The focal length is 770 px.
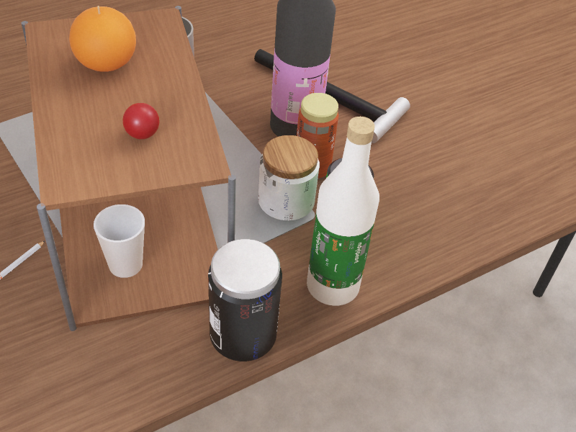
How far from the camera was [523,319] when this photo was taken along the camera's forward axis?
2035 millimetres

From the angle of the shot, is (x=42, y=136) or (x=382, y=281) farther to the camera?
(x=382, y=281)

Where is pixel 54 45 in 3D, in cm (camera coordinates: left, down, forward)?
(31.4, -22.9, 102.7)

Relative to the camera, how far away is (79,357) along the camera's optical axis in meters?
0.988

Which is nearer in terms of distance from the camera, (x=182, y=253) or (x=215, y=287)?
(x=215, y=287)

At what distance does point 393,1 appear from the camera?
159.0cm

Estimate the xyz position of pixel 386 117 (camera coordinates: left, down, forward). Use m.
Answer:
(-0.167, -0.167, 1.301)

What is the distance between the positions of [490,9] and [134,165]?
1.000 meters

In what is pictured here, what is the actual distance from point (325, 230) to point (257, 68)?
0.544 meters

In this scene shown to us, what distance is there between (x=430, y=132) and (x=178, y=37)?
19.34 inches

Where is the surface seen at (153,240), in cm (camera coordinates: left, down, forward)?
(19.5, 3.5, 111.2)

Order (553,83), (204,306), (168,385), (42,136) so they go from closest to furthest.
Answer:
(42,136), (168,385), (204,306), (553,83)

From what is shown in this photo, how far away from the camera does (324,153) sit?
118.2 cm

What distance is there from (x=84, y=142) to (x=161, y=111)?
0.104 m

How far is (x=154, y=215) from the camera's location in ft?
3.753

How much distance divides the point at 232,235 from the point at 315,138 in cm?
27.0

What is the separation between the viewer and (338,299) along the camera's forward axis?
1057 millimetres

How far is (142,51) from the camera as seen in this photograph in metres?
1.030

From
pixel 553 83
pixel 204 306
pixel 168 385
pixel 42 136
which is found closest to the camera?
pixel 42 136

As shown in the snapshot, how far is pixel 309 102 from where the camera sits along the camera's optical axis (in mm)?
1144

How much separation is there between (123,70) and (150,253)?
0.859 ft

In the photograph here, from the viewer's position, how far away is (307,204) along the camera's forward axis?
1.148 metres
